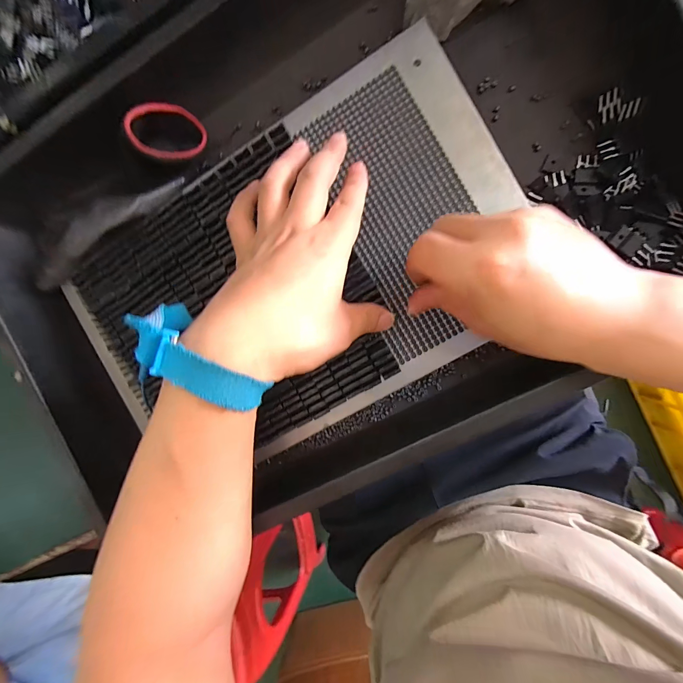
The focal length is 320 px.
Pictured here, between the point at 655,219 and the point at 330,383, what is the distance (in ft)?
0.898

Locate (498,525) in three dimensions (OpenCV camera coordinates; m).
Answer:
(0.156, 0.183, 0.317)

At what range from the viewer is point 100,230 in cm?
26.5

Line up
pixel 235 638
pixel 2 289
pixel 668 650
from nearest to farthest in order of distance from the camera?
pixel 668 650
pixel 2 289
pixel 235 638

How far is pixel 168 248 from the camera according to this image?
266 mm

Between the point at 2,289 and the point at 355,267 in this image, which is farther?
the point at 2,289

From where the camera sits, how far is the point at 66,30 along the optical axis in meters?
0.312

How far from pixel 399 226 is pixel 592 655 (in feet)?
1.129

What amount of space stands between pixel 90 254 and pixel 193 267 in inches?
3.50

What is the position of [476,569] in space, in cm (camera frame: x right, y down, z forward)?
(11.7, 19.6, 27.5)

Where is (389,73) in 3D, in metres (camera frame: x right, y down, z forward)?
(0.039, -0.216, 0.257)

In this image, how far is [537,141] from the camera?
26.5cm

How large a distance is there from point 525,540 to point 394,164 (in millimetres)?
352

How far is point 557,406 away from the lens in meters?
0.366

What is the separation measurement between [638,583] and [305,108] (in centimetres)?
48.9

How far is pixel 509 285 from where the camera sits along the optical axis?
0.519 feet

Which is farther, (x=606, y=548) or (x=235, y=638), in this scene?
(x=235, y=638)

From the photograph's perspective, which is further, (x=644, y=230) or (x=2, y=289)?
(x=2, y=289)

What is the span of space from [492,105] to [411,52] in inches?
3.13

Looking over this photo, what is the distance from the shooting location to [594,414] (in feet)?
1.257

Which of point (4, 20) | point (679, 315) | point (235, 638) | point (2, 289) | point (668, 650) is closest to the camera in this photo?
point (679, 315)

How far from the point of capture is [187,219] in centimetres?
26.2

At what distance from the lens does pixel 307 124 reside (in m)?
0.268
